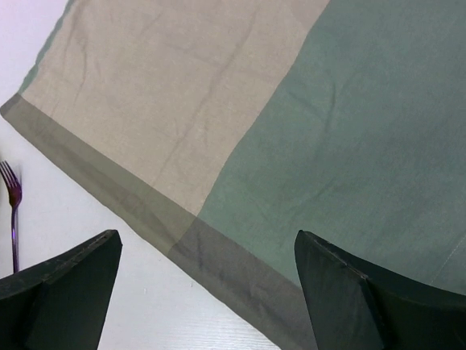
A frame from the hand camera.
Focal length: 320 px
(1) How far forward, along the gripper's axis, is the purple fork near (12, 183) from the tips of the jaws? Use meters.
Solution: 0.203m.
(2) Looking at the image, is the purple fork near (12, 183) situated on the gripper's left or right?
Solution: Left.
